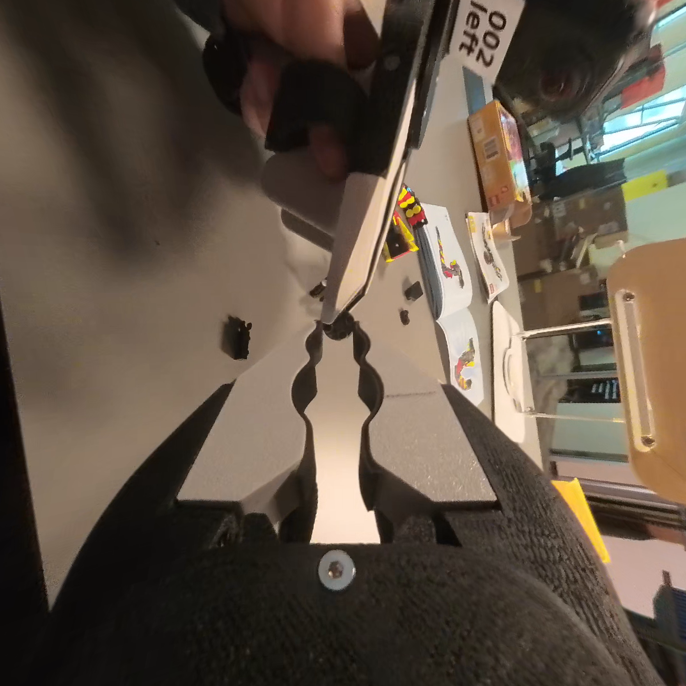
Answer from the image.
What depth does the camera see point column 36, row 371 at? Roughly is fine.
12 centimetres.
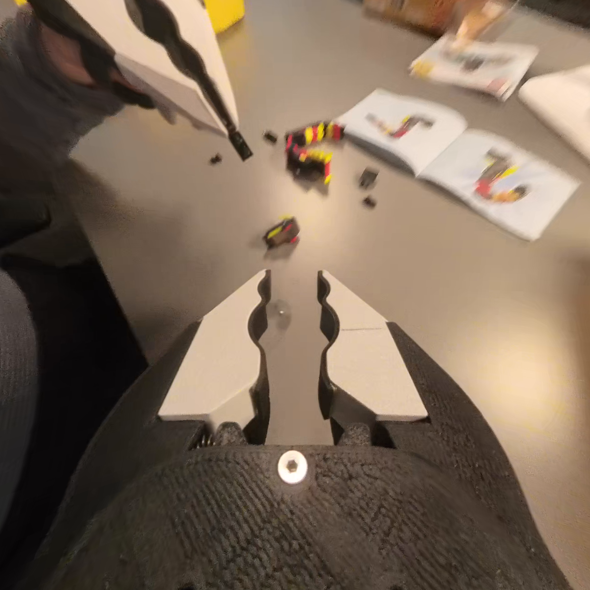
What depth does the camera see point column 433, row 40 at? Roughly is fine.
39 centimetres.
